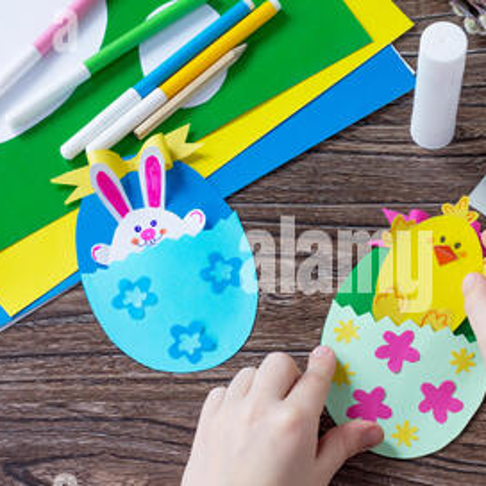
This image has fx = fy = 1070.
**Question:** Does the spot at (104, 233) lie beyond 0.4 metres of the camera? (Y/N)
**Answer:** Y

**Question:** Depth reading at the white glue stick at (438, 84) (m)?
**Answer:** 0.614 metres or so.

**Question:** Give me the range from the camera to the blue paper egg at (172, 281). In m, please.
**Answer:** 0.646 metres or so.

